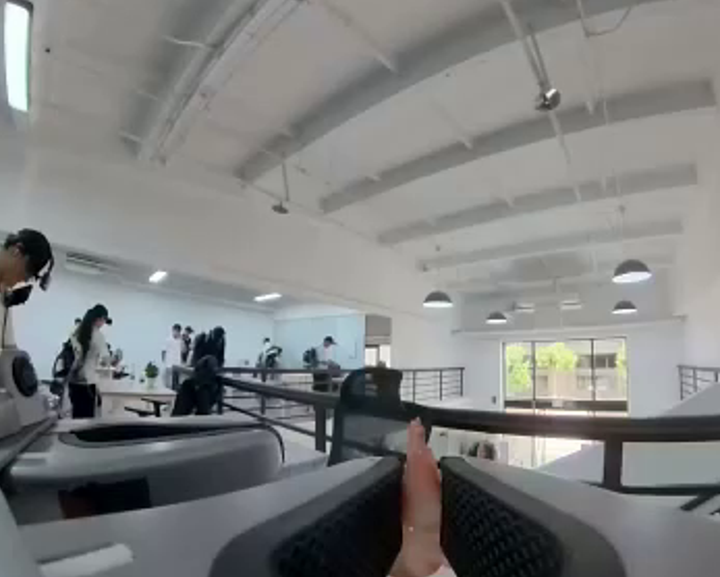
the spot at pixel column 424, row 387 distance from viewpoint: 6.040 meters
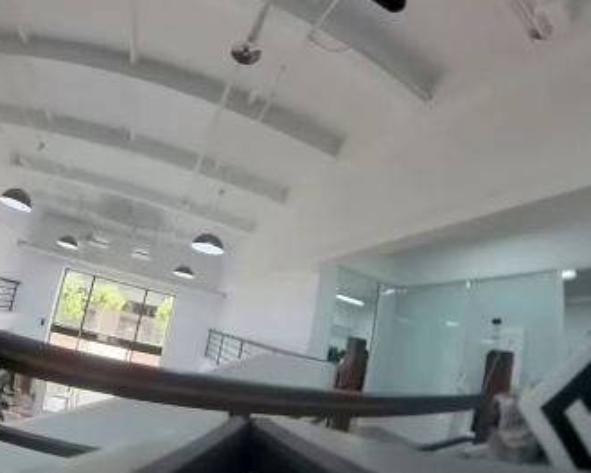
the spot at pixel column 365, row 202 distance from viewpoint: 3.204 meters
